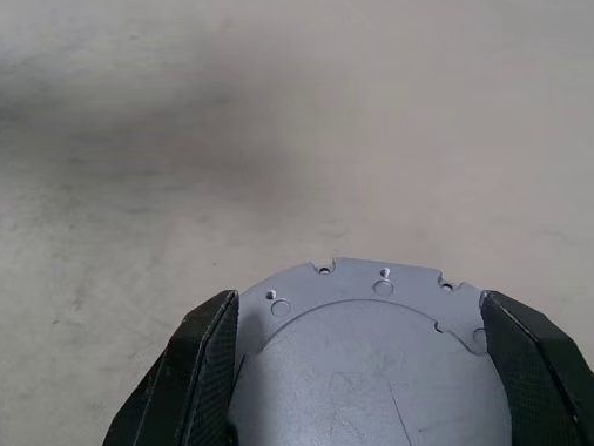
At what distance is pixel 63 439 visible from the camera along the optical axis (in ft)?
0.38

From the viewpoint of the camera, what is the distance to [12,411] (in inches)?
4.72

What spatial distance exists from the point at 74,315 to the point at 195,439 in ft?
0.29

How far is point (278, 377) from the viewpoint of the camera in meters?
0.09

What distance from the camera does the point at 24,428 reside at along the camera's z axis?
0.383 ft

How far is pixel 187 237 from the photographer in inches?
6.22

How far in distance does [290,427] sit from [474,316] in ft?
0.15

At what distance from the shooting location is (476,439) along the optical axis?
3.22 inches

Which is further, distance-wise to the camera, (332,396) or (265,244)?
(265,244)

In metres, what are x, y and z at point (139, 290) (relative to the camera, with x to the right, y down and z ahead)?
(-0.049, 0.021, 0.145)

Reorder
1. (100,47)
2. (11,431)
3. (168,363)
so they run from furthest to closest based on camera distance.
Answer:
(100,47)
(11,431)
(168,363)

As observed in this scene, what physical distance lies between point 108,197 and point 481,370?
0.451ft

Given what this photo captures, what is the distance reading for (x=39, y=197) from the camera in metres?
0.17

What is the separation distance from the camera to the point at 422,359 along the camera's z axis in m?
0.09

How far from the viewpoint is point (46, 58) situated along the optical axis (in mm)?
238

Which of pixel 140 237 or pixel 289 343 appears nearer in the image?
pixel 289 343

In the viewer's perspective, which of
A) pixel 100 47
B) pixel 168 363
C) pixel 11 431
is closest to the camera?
pixel 168 363

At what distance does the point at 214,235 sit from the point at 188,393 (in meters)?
0.09

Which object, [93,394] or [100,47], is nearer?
[93,394]

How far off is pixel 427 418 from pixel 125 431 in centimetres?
5.3

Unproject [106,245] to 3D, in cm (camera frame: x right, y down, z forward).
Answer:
(-6.4, 0.8, 15.6)

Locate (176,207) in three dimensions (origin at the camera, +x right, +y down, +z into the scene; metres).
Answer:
(-0.043, -0.006, 0.167)

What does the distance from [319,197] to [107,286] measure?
0.08 meters
